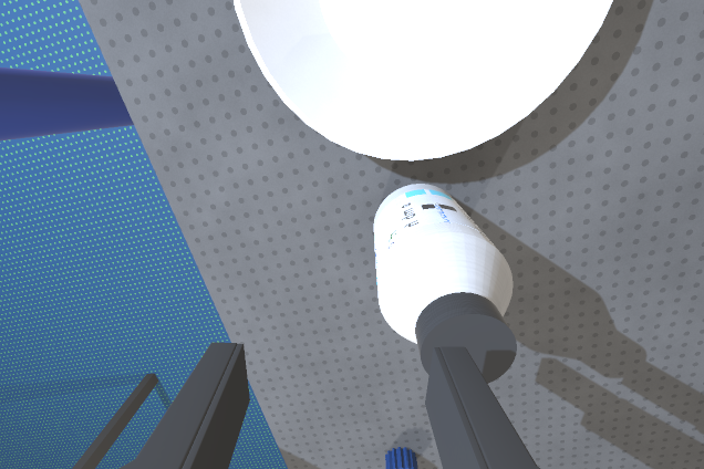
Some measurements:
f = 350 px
What lateral correction lines the TCP up with the gear? Tell me briefly. -> Around 5.2 cm right.
Suppose you drive the end effector forward by 8 cm. Would you still come up short of the plate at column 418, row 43? (yes/no) -> yes
Tell me the horizontal and vertical moves to align the end effector with the plate. Tell me briefly. -> 4.0 cm right and 9.7 cm up, then it's aligned.
Left or right: where is the bottle relative to the jaws? Tell me briefly. -> My answer: right.
Along the approach vector, what's the offset from the TCP to the gear? Tell me briefly. -> The gear: 12.2 cm.
Give me the fingertip distance to the spot at column 301, row 313. Answer in a sentence. -> The spot at column 301, row 313 is 16.2 cm away.
